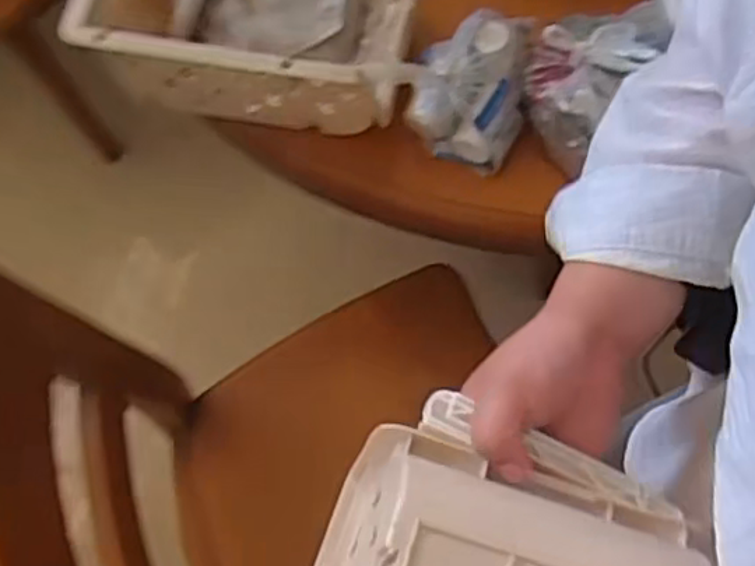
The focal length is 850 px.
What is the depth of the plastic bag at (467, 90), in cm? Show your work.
Edges: (496, 12), (450, 160)
Real span: about 14.0 cm
Span in pixels = sqrt((496 - 450)^2 + (160 - 12)^2) = 155 px
Depth = focal length * real span / span in pixels = 850 * 14.0 / 155 = 76.8 cm
